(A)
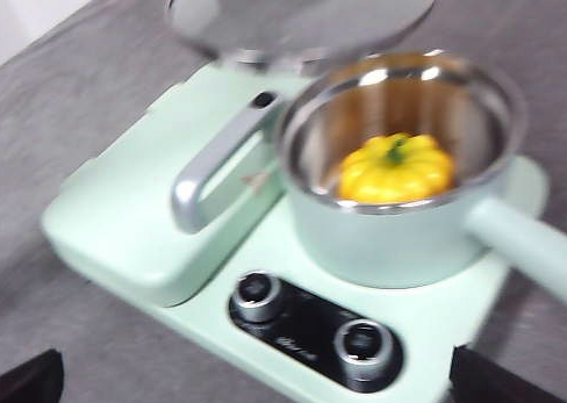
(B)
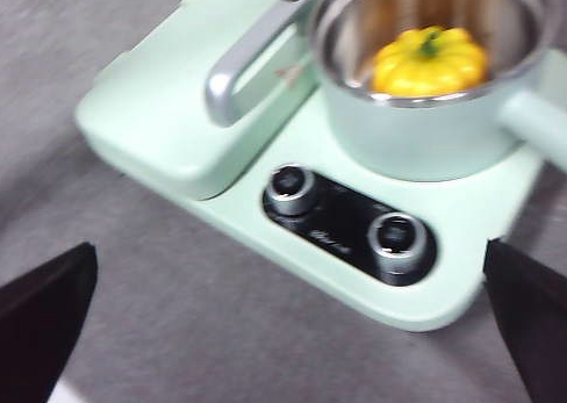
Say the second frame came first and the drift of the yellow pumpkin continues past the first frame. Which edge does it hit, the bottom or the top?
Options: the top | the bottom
the bottom
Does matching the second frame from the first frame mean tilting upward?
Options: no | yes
no
